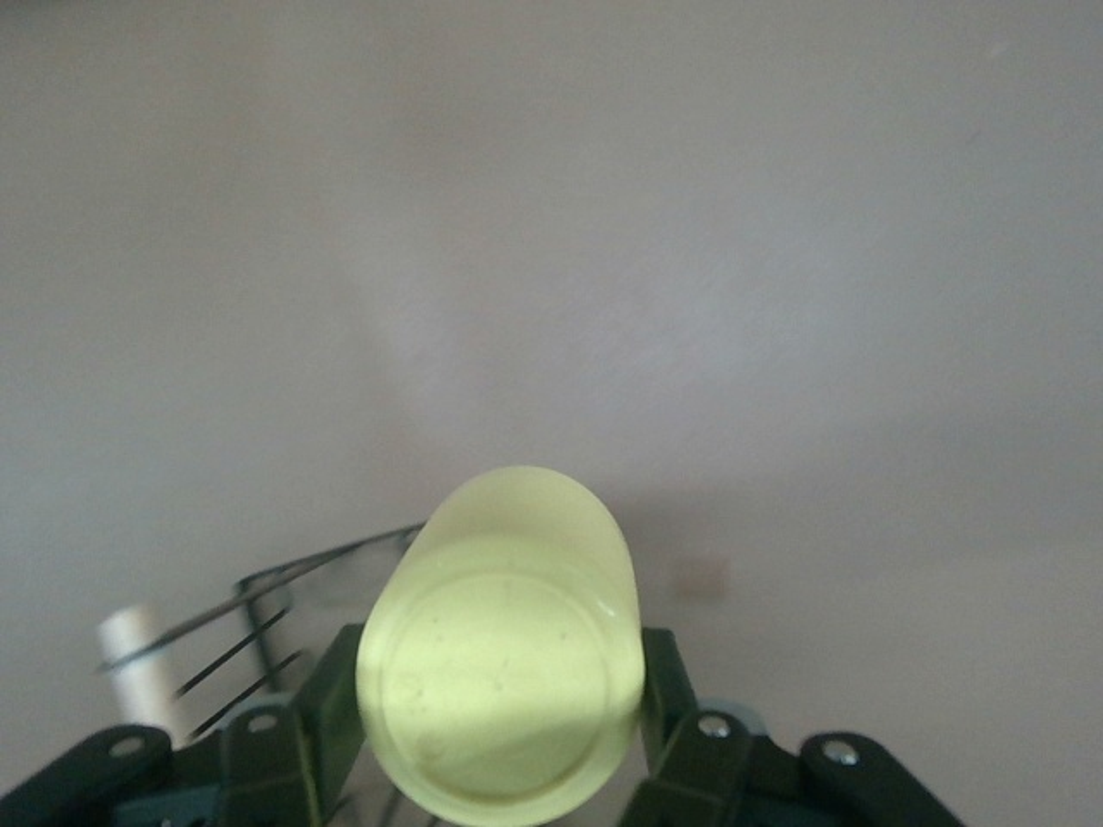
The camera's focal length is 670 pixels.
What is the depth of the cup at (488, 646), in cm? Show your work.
True size: about 5.5 cm
Opposite edges: (361, 646), (640, 646)
Size in the image = 640 - 361 = 279 px
Distance = focal length * true size / size in the image = 670 * 5.5 / 279 = 13.2 cm
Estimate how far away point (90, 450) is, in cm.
41.3
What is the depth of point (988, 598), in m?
0.354
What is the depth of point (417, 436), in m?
0.390
